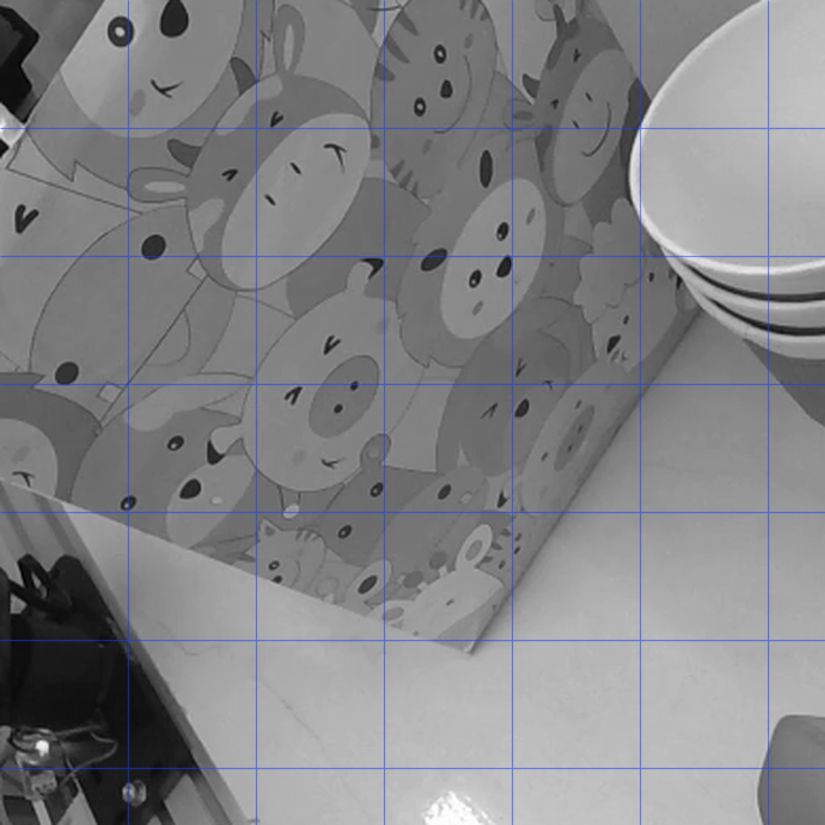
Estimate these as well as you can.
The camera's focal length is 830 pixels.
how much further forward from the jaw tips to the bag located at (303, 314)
around 14.4 cm
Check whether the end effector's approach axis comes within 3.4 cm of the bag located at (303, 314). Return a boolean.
true
